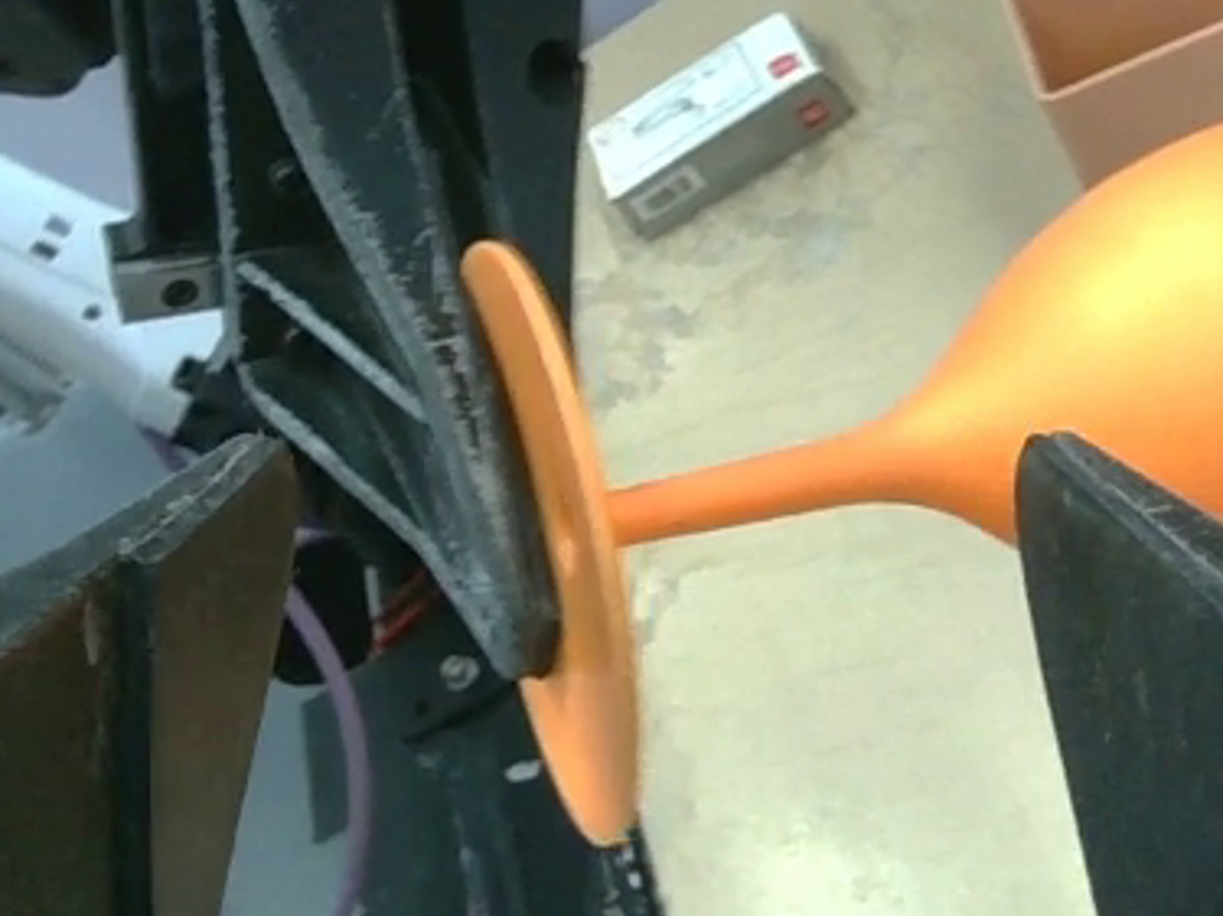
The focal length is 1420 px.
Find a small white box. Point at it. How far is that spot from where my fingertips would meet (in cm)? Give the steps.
Where the fingertips would meet: at (653, 457), depth ~ 15.0 cm
Small white box: at (751, 102), depth ~ 62.6 cm
Ahead = object depth - fingertip depth = 62.6 - 15.0 = 47.6 cm
Right of the fingertips ~ 3.8 cm
Down from the fingertips ~ -10.8 cm
Straight-line distance = sqrt(ahead**2 + right**2 + down**2) = sqrt(47.6**2 + 3.8**2 + (-10.8)**2) = 49.0 cm
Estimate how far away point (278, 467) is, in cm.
14.0
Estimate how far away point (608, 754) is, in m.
0.169
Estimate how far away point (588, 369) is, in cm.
63.1
